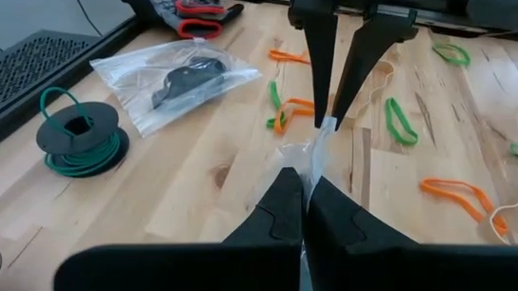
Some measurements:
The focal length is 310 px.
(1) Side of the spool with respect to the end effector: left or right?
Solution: Left
